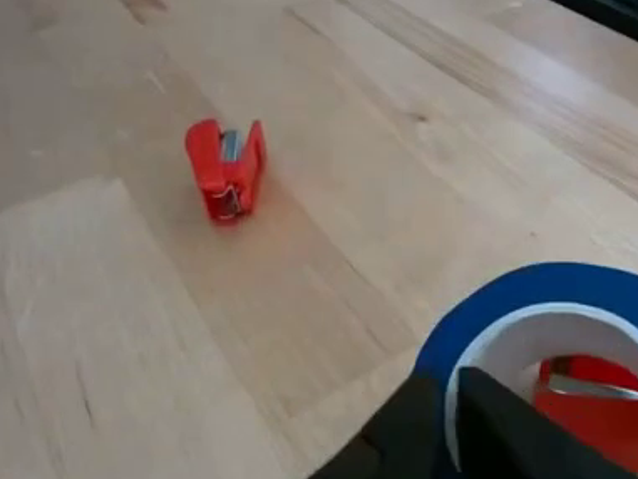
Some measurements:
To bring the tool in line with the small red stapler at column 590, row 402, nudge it right.
